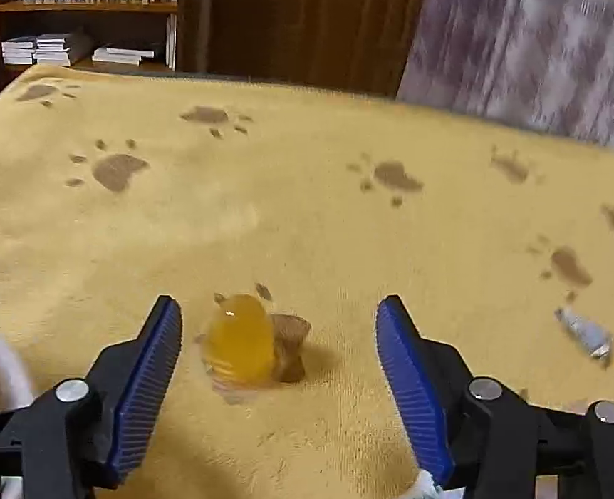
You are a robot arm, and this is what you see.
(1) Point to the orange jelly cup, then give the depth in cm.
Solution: (x=241, y=346), 19.4 cm
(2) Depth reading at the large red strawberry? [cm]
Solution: No large red strawberry in view, so I can't say.
